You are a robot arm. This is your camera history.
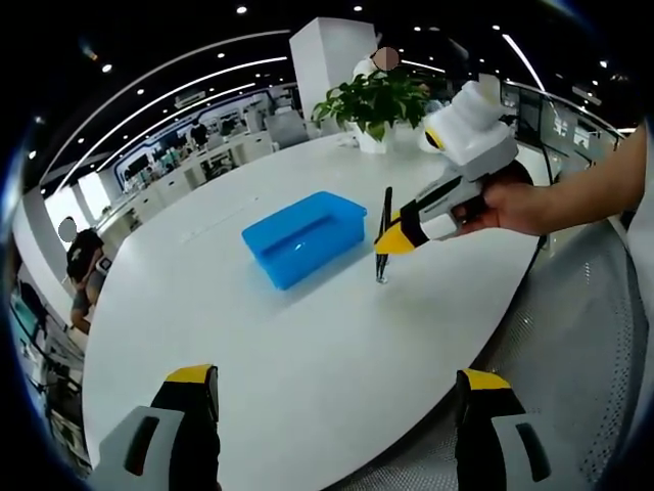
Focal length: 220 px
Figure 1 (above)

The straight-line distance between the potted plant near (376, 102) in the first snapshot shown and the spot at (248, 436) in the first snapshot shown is 0.75 m.
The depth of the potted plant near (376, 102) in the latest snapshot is 0.49 m.
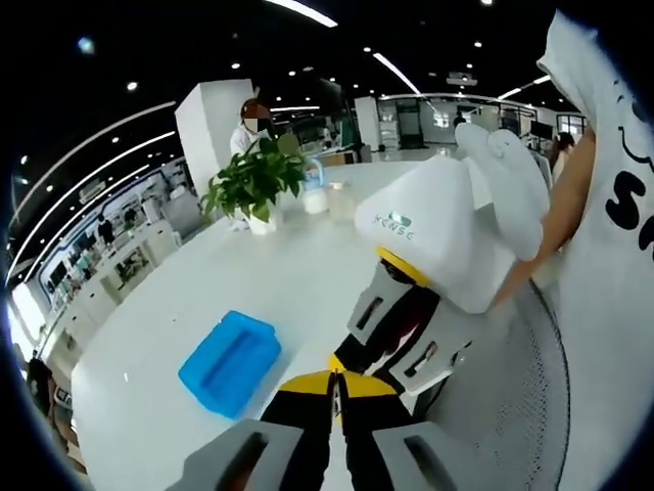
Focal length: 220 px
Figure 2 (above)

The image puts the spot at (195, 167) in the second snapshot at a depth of 2.48 m.
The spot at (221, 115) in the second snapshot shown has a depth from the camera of 2.10 m.
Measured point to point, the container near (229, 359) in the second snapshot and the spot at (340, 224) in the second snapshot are 0.51 m apart.
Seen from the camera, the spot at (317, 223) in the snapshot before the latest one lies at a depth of 0.39 m.
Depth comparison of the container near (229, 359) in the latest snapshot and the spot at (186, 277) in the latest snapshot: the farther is the spot at (186, 277) in the latest snapshot.
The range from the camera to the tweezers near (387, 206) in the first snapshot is 0.23 m.
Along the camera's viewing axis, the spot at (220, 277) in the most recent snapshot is 0.57 m out.
